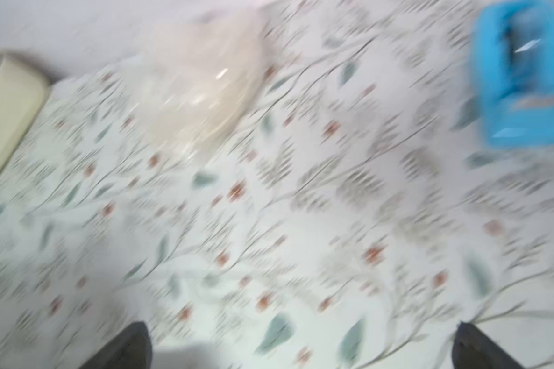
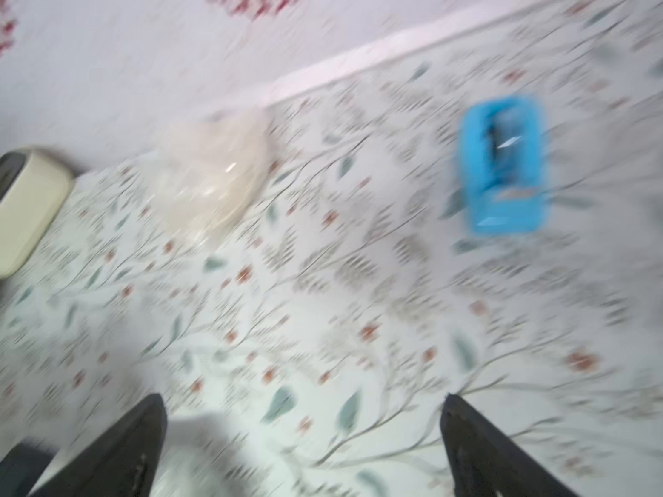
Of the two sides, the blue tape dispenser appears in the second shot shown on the right.
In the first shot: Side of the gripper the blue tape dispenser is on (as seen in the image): right
